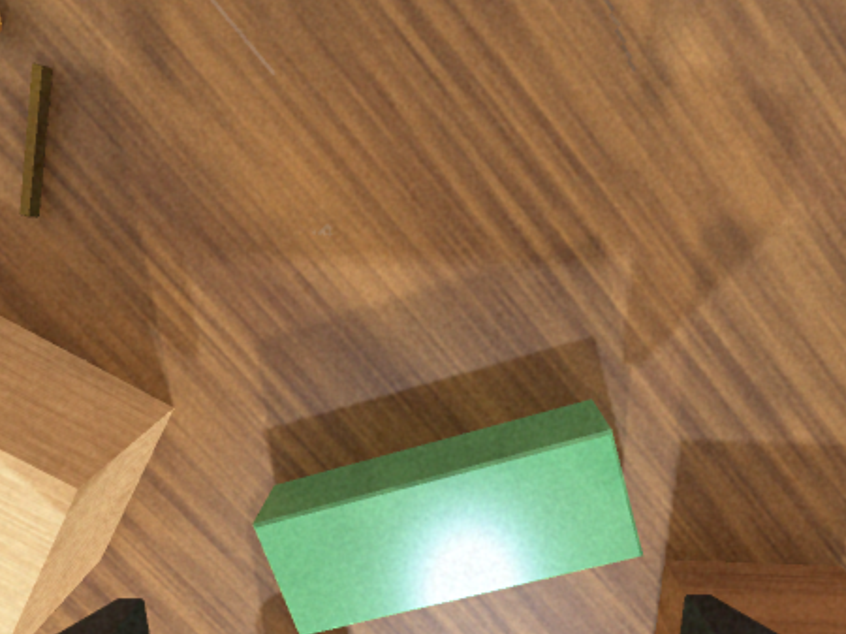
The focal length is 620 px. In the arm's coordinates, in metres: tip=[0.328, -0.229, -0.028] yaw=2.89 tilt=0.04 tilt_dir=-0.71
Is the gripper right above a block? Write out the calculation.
Block: pixel (450, 520)
Spot straight below the gripper: (419, 530)
Gap right in the picture ≈ 0.007 m
Gap up in the picture ≈ 0.003 m
Picture right, in the arm's axes = (cos(yaw), sin(yaw)) = (cos(2.89), sin(2.89)) = (-0.969, 0.249)
Picture up, in the arm's axes = (-sin(yaw), cos(yaw)) = (-0.249, -0.969)
Move = gap right · picture right + gap up · picture up = 0.007 · (-0.969, 0.249) + 0.003 · (-0.249, -0.969) = (-0.008, -0.001) m
Target = tip + move = (0.328, -0.229) + (-0.008, -0.001) = (0.320, -0.230) m
Distance to move = √((-0.008)² + (-0.001)²) = 0.008 m
Lined up (within 0.02 m)? 0.008 < 0.02, so yes
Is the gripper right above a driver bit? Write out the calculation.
Driver bit: pixel (36, 140)
Spot straight below the gripper: (419, 530)
Gap right in the picture ≈ -0.080 m
Gap up in the picture ≈ 0.082 m
Picture right, in the arm's axes = (cos(yaw), sin(yaw)) = (cos(2.89), sin(2.89)) = (-0.969, 0.249)
Picture up, in the arm's axes = (-sin(yaw), cos(yaw)) = (-0.249, -0.969)
Move = gap right · picture right + gap up · picture up = -0.080 · (-0.969, 0.249) + 0.082 · (-0.249, -0.969) = (0.057, -0.099) m
Target = tip + move = (0.328, -0.229) + (0.057, -0.099) = (0.385, -0.328) m
Distance to move = √(0.057² + (-0.099)²) = 0.114 m
Lined up (within 0.02 m)? 0.114 ≥ 0.02, so no
